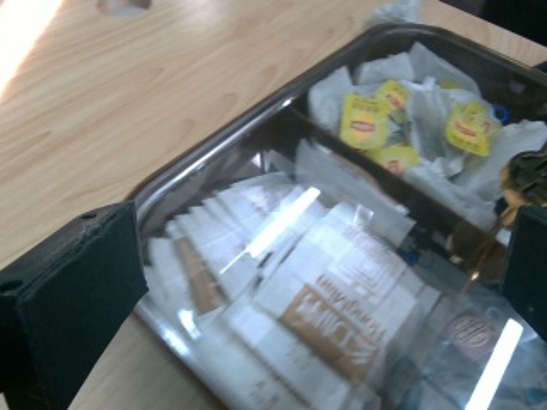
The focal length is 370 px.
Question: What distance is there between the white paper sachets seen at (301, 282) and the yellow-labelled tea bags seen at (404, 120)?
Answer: 4.8 in

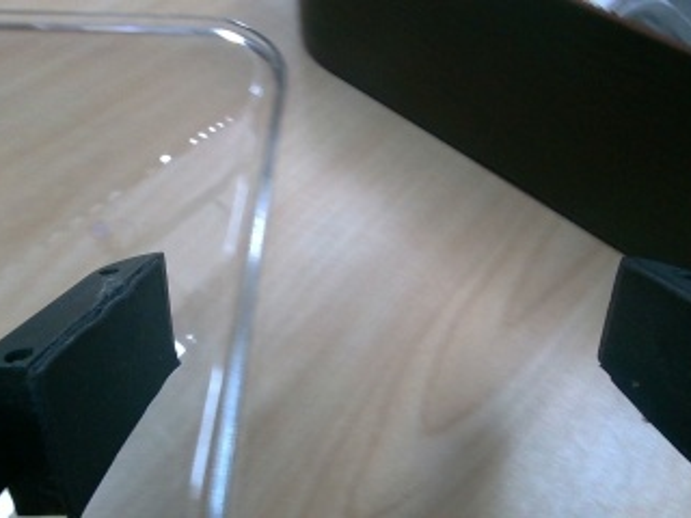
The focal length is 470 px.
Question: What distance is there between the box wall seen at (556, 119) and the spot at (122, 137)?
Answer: 5.8 in

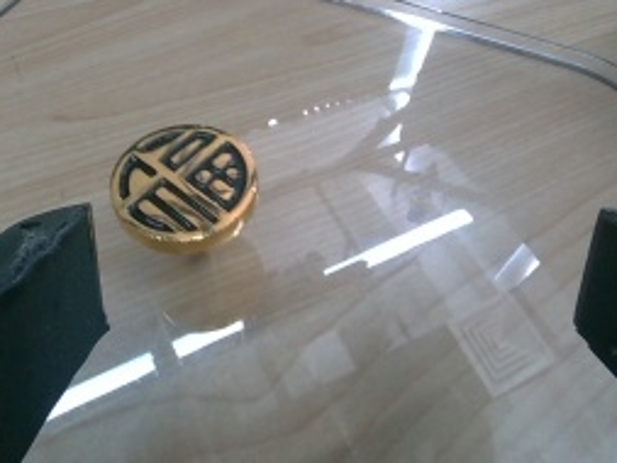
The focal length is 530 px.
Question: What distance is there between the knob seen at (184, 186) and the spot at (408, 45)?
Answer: 4.6 in

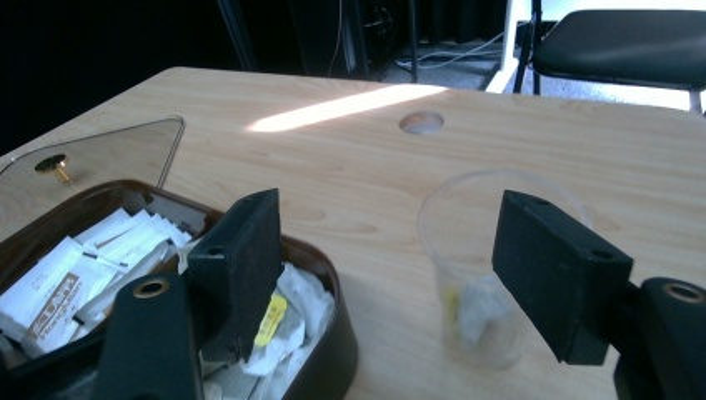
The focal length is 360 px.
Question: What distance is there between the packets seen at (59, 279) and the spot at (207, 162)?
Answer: 7.5 in

